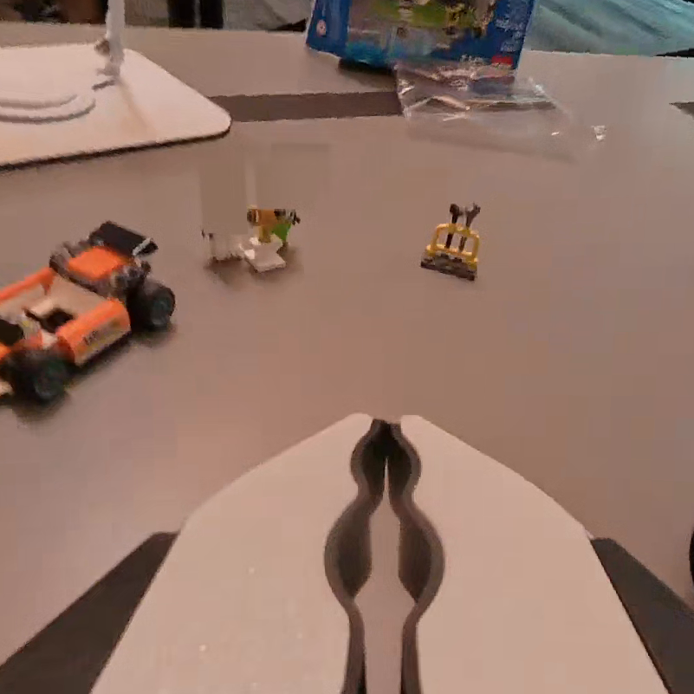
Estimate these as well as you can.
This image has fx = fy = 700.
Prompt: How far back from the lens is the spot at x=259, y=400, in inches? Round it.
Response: 12 inches

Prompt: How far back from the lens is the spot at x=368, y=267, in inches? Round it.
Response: 16 inches

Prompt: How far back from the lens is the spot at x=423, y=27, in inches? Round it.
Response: 26 inches

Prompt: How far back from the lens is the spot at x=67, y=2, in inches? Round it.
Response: 103 inches

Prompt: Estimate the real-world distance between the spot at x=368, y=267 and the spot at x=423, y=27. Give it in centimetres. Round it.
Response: 34 centimetres

